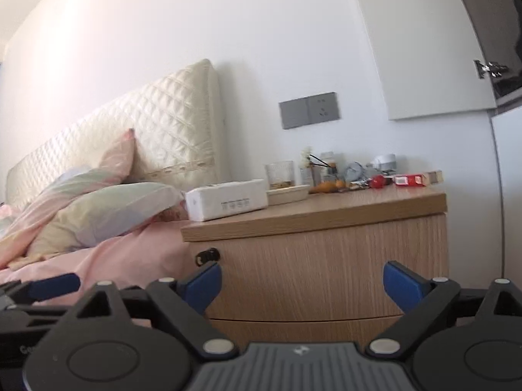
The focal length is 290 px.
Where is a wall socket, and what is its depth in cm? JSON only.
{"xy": [313, 109], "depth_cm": 82.1}
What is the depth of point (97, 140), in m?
0.859
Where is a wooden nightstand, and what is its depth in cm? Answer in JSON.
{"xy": [302, 266], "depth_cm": 39.8}
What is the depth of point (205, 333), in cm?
6.0
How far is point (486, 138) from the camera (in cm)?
71.6
